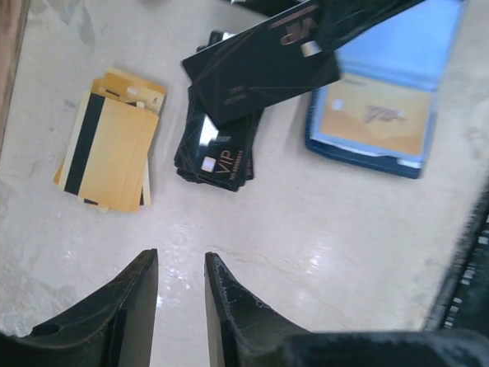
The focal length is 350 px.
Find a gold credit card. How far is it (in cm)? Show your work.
Position in the image: (376, 110)
Endpoints: (325, 101), (425, 125)
Apparent size = √((425 − 325)² + (125 − 101)²) = 103 px
Real size ≈ 8.5 cm
Distance = focal length × real size ÷ apparent size = 350 × 8.5 ÷ 103 = 28.9 cm
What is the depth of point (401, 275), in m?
0.32
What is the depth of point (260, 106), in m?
0.25
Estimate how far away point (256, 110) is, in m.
0.25
